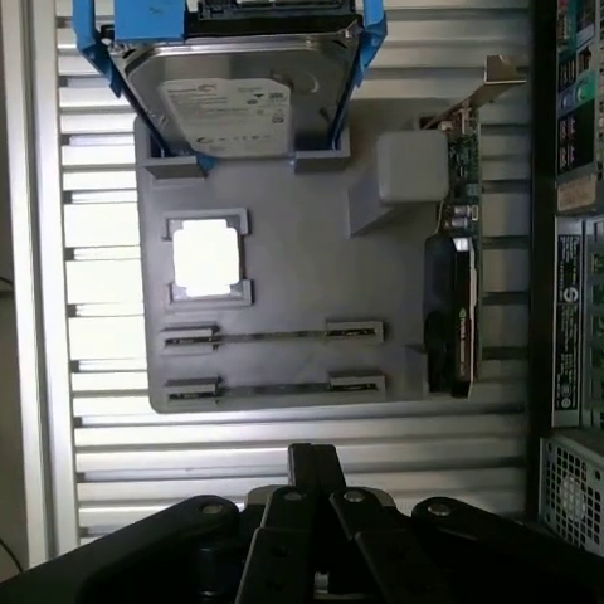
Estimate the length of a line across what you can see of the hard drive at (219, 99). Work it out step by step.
Real size ≈ 9.9 cm
Edges: (143, 107), (347, 86)
Size in the image = sqrt((347 - 143)^2 + (107 - 86)^2) = 205 px
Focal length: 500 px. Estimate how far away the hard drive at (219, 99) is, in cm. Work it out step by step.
Depth = focal length * real size / size in the image = 500 * 9.9 / 205 = 24.1 cm
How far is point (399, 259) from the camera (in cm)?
33.8
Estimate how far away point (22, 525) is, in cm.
125.1
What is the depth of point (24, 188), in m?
0.346
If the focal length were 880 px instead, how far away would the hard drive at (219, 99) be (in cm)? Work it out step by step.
Depth = focal length * real size / size in the image = 880 * 9.9 / 205 = 42.5 cm
